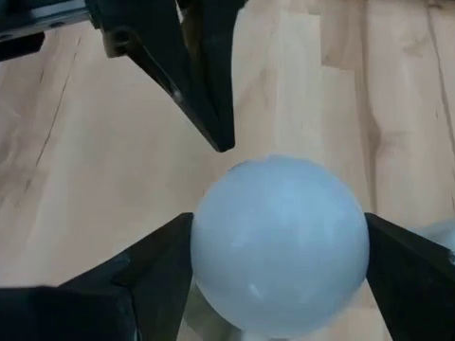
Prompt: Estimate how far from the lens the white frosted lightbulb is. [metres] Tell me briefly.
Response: Its depth is about 0.088 m.

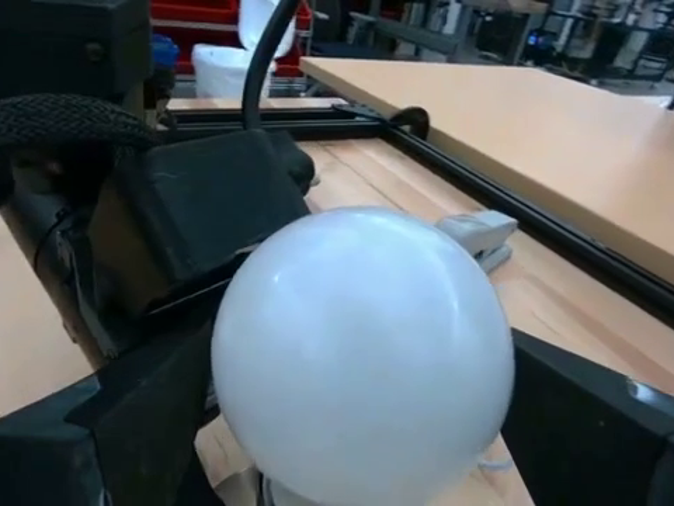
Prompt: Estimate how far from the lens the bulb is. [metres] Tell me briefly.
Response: Its depth is about 0.076 m.

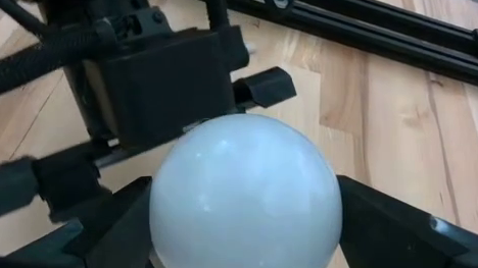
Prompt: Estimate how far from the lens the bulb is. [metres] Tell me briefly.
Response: Its depth is about 0.084 m.

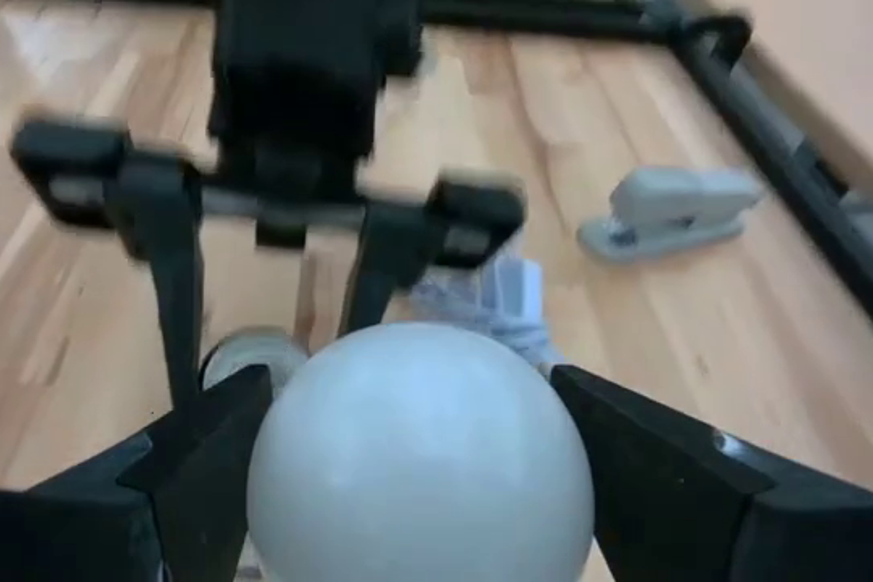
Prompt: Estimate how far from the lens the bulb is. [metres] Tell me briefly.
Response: Its depth is about 0.075 m.

